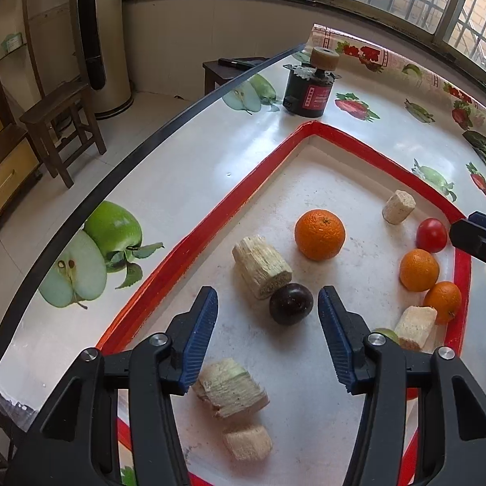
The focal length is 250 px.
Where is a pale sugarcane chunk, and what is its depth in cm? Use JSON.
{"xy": [260, 264], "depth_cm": 14.6}
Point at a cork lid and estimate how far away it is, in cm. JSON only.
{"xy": [322, 58], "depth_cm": 23.1}
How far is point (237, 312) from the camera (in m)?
0.151
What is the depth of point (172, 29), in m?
1.127
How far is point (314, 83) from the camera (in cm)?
25.5
